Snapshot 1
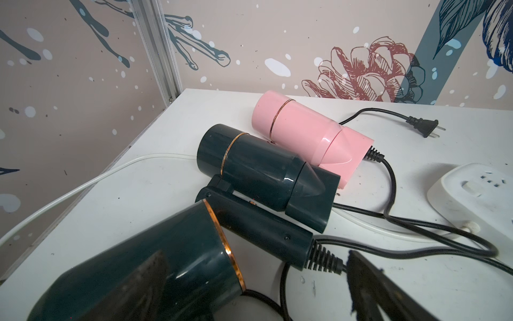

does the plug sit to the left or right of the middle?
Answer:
right
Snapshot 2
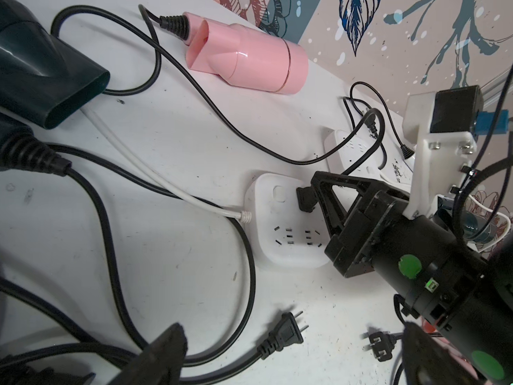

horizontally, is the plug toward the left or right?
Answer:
right
